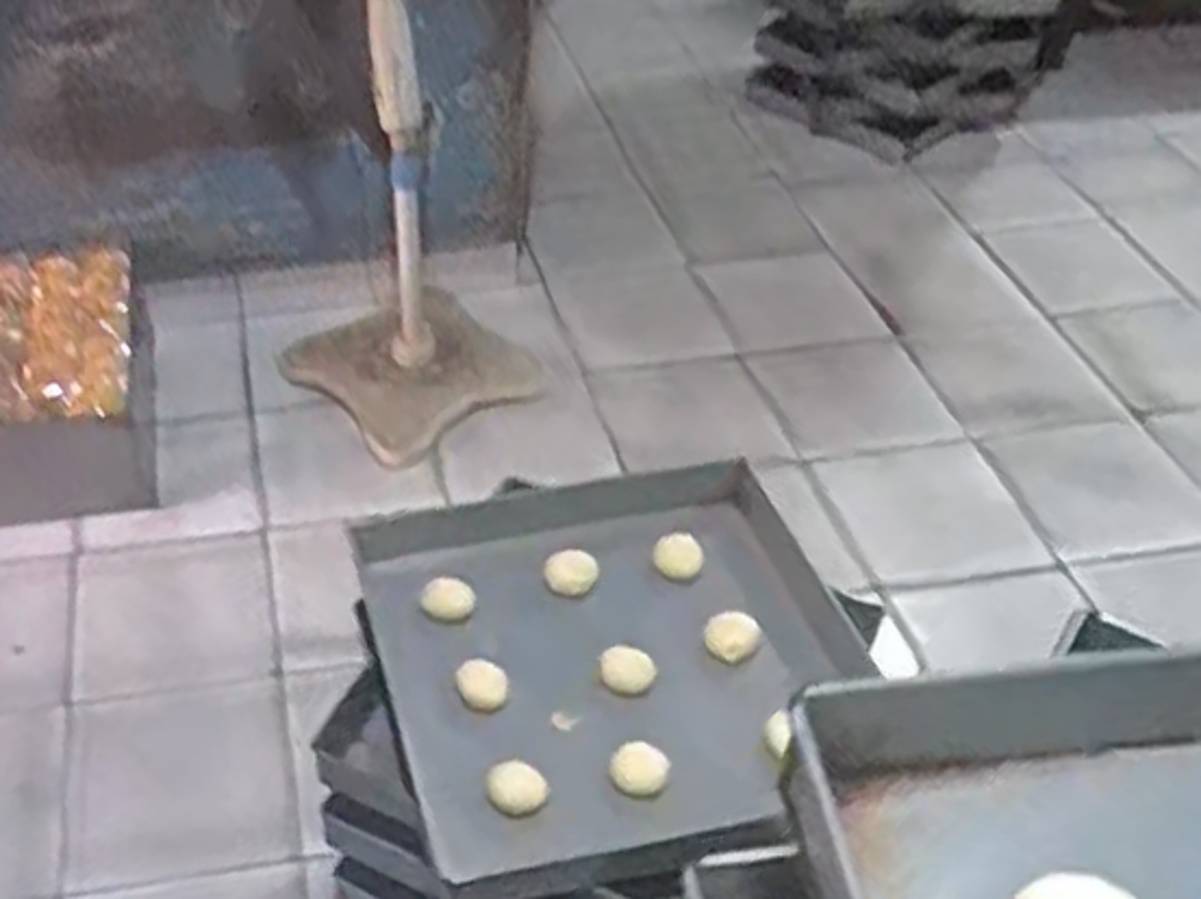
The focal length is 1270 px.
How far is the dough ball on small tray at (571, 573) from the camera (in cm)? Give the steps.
Endpoints: (542, 573), (600, 573)
True size: about 6.2 cm
Apparent size = 600 - 542 = 58 px
Depth = focal length * true size / apparent size = 1270 * 6.2 / 58 = 135.8 cm
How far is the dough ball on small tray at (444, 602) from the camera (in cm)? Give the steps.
Endpoints: (419, 599), (476, 599)
True size: about 6.0 cm
Apparent size = 476 - 419 = 57 px
Depth = focal length * true size / apparent size = 1270 * 6.0 / 57 = 133.7 cm
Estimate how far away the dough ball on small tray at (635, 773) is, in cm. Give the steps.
Endpoints: (608, 768), (671, 768)
True size: about 5.9 cm
Apparent size = 671 - 608 = 63 px
Depth = focal length * true size / apparent size = 1270 * 5.9 / 63 = 118.9 cm
